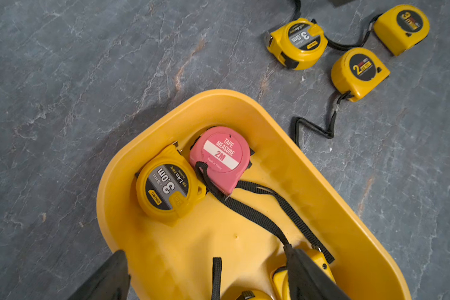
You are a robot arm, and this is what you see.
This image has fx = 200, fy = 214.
Verify: TCP axis passes within 4 centimeters of the pink tape measure at pixel (221, 158).
Answer:
yes
Camera-to-yellow box at pixel (352, 223) range? [centimetres]
Answer:
16.4
Distance from the jaw tips to the pink tape measure at pixel (221, 158) along the approach axis? [centimetres]
Answer:
11.8
Along the approach direction, how far must the gripper still advance to reach the yellow tape measure at pixel (168, 189)? [centimetres]
Answer:
8.9
